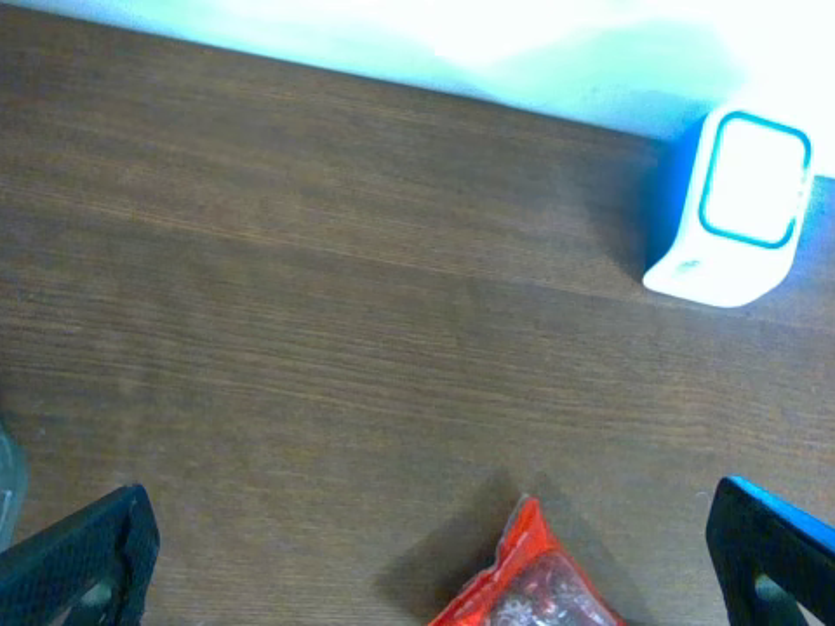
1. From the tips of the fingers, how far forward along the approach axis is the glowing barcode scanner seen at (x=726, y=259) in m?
0.292
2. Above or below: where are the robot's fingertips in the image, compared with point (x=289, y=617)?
above
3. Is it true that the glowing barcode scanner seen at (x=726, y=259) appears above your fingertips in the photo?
yes
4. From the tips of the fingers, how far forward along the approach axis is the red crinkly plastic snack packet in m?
0.153
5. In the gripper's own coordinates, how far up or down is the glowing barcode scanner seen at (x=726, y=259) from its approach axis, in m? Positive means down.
0.064
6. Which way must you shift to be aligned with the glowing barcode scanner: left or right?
right
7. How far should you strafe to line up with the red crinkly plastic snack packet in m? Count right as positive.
0.056
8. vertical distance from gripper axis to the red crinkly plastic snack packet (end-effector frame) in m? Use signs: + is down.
0.218
